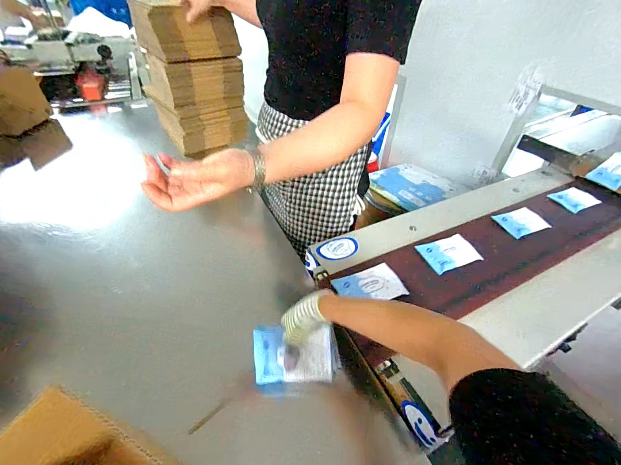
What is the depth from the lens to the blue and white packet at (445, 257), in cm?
70.1
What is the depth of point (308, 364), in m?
0.514
